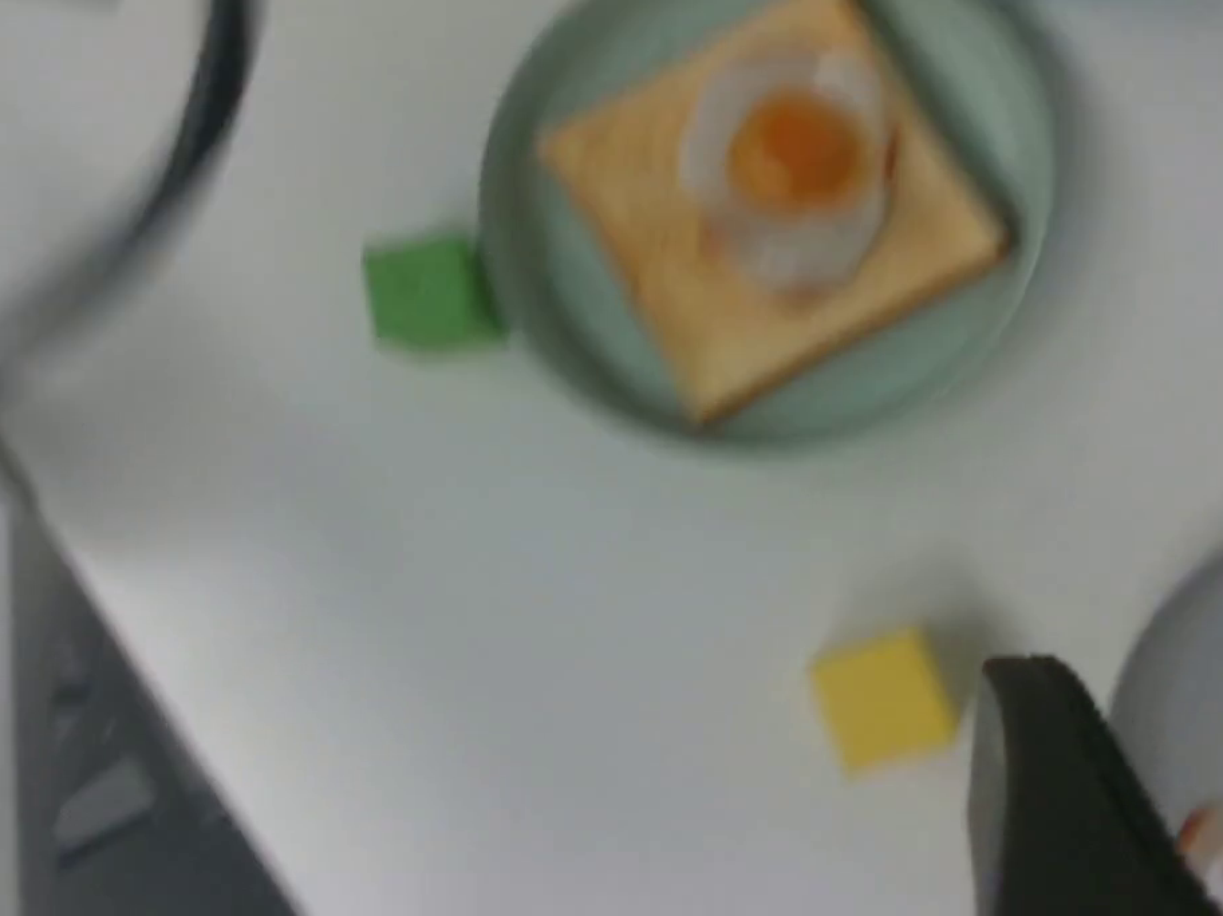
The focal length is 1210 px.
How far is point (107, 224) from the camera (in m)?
0.47
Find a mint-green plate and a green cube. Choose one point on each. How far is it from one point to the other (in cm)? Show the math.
Mint-green plate: pixel (639, 23), depth ≈ 42.3 cm
Green cube: pixel (430, 301), depth ≈ 39.5 cm
Gap in the image plane ≈ 12.1 cm
Depth gap = 42.3 - 39.5 = 2.8 cm
Total distance = √(gap in the image plane² + depth gap²) = √(12.1² + 2.8²) = 12.4 cm
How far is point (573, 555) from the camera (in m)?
0.41
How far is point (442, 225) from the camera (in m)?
0.44
